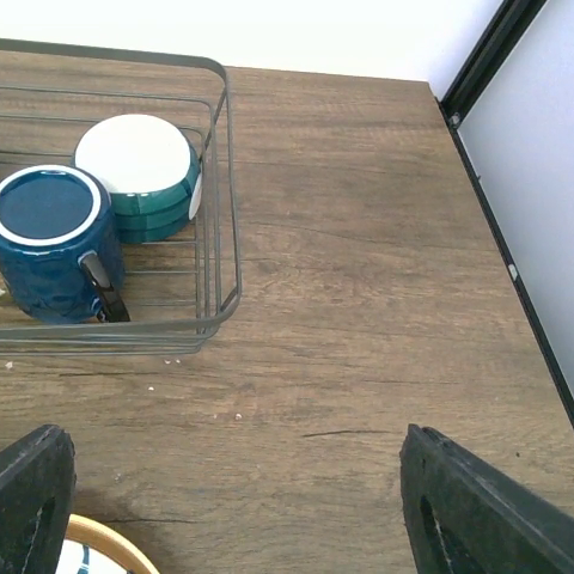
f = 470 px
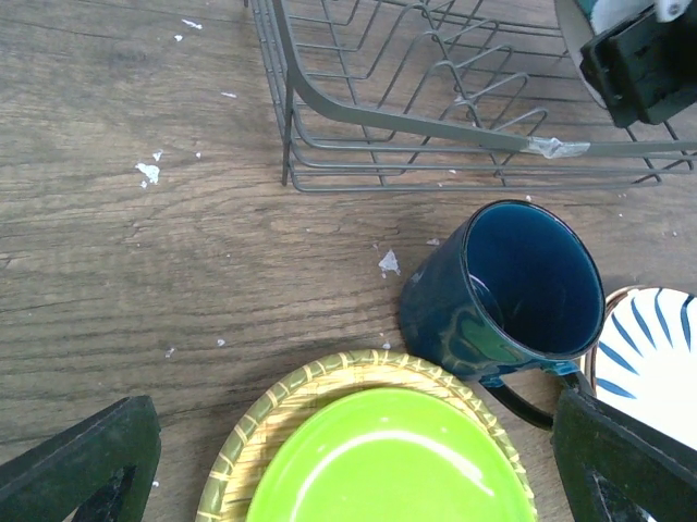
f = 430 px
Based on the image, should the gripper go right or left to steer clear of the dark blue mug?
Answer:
left
